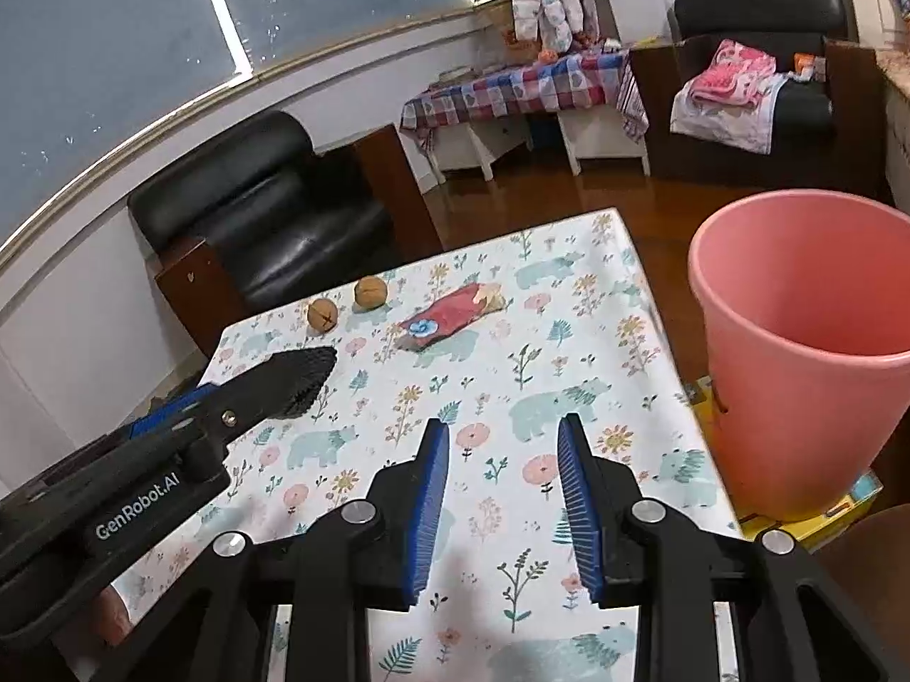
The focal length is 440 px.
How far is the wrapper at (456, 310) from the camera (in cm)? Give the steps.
Actual size: about 10.4 cm
Opposite edges: (398, 342), (499, 288)
Size in pixels = sqrt((499 - 398)^2 + (342 - 288)^2) = 115 px
Depth = focal length * actual size / size in pixels = 440 * 10.4 / 115 = 39.8 cm
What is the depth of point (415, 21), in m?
2.016
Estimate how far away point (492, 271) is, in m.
0.433
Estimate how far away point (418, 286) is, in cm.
45.3
